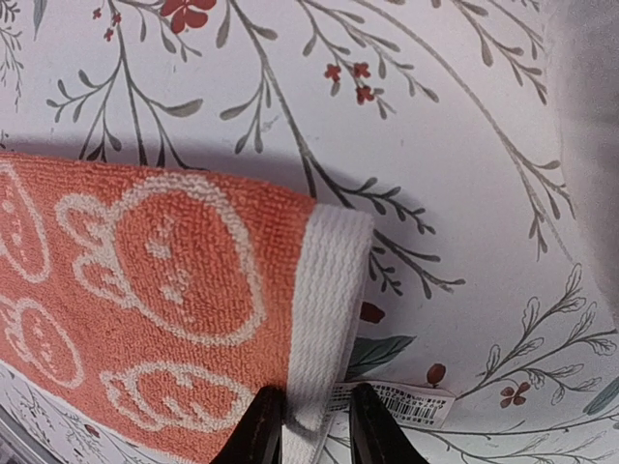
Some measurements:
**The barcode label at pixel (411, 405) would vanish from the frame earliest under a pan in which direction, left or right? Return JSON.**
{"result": "left"}

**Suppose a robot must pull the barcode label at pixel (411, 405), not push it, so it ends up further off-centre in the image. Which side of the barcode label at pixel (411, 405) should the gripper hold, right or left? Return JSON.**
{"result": "right"}

